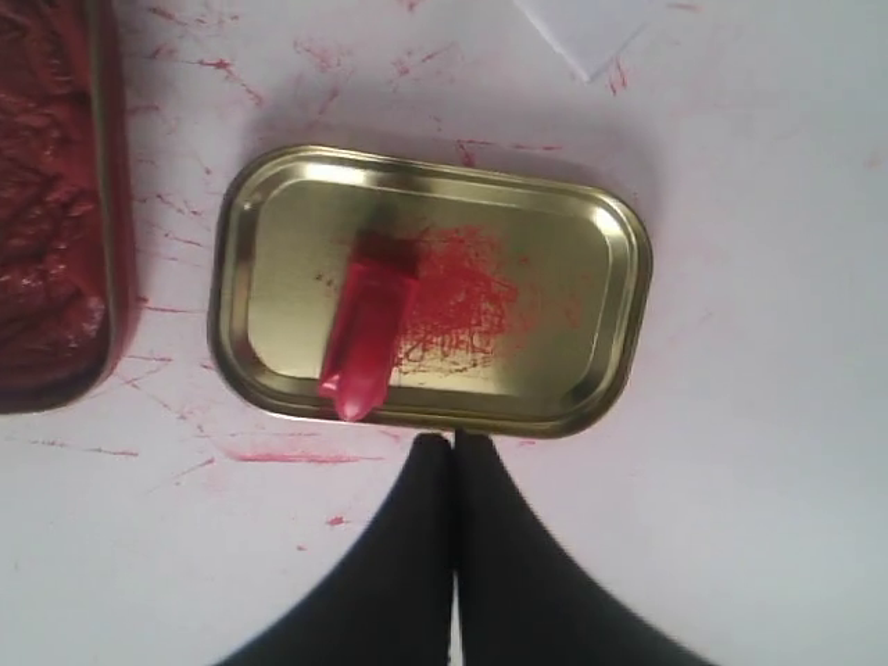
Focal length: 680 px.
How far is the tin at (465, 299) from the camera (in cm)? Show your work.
True span: about 13.9 cm
Endpoints: (215, 271), (640, 320)
Span in the image = sqrt((640 - 215)^2 + (320 - 271)^2) = 428 px
Distance from the camera = focal length * true span / span in the image = 680 * 13.9 / 428 = 22.1 cm
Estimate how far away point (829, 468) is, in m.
0.25
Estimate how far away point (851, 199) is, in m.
0.23
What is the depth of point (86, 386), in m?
0.20
